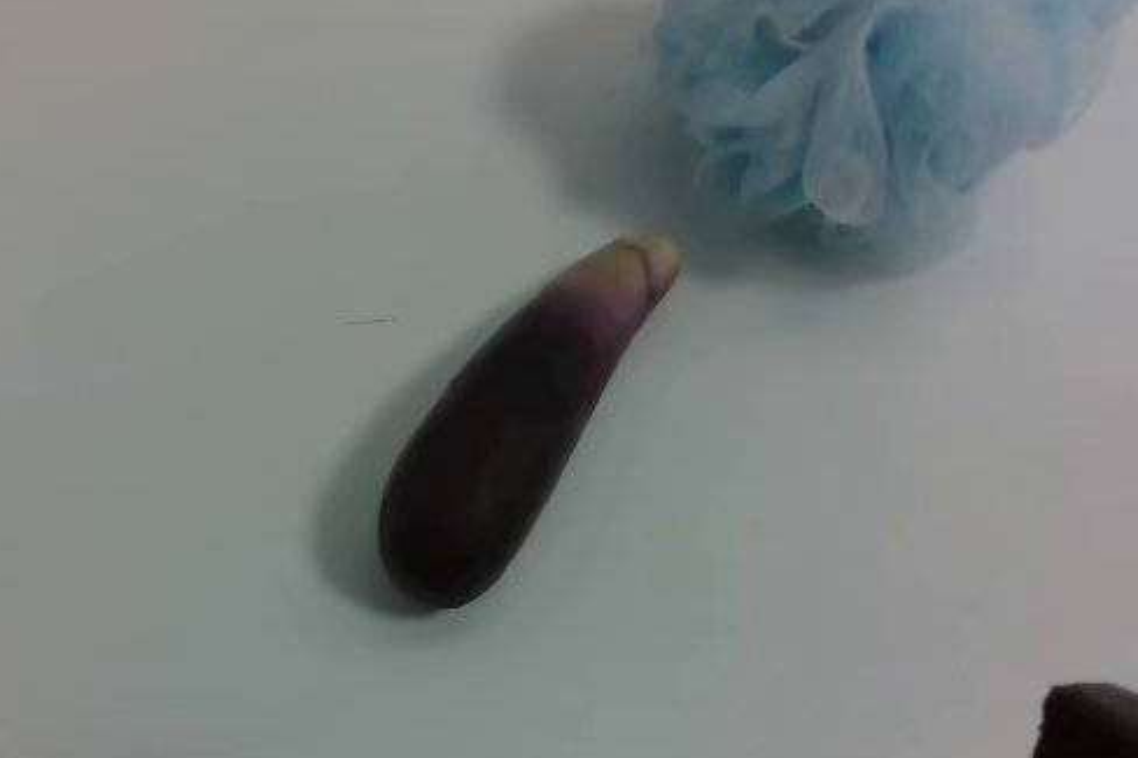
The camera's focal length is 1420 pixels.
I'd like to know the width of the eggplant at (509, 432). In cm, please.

roughly 3.9 cm

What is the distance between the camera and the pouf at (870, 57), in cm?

roughly 40.6 cm

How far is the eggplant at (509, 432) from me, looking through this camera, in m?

roughly 0.387 m

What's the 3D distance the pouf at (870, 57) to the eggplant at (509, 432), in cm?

roughly 15.0 cm

